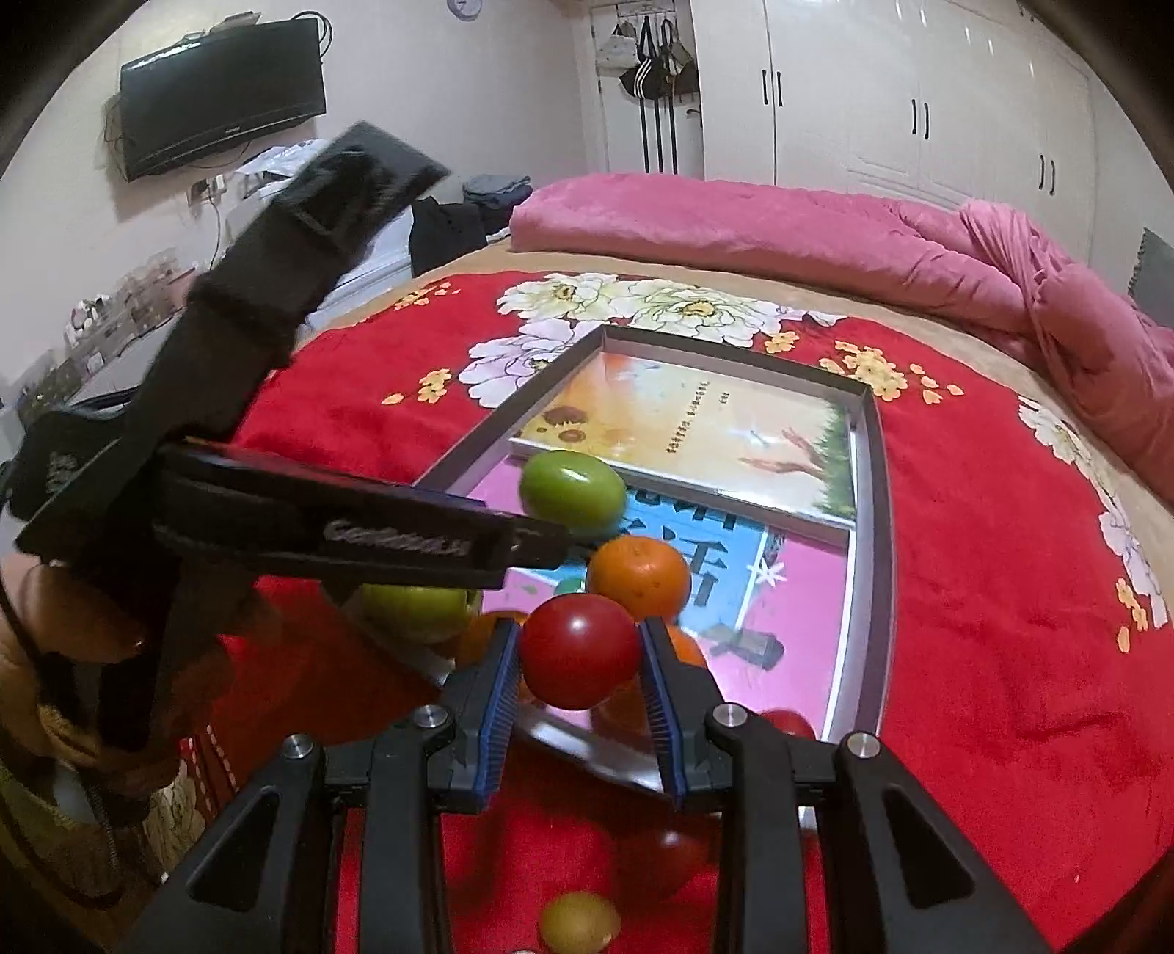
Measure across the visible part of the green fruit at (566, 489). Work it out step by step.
Physical size ≈ 5.4 cm
Endpoints: (522, 467), (622, 517)
Size in the image = √((622 − 522)² + (517 − 467)²) = 112 px
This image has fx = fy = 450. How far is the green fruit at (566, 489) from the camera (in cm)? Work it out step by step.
Distance from the camera = focal length × physical size / size in the image = 450 × 5.4 / 112 = 21.7 cm
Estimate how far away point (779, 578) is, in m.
0.201
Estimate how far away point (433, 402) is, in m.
0.324
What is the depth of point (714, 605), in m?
0.193
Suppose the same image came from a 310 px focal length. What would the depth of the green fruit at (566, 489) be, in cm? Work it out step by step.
Distance from the camera = focal length × physical size / size in the image = 310 × 5.4 / 112 = 14.9 cm
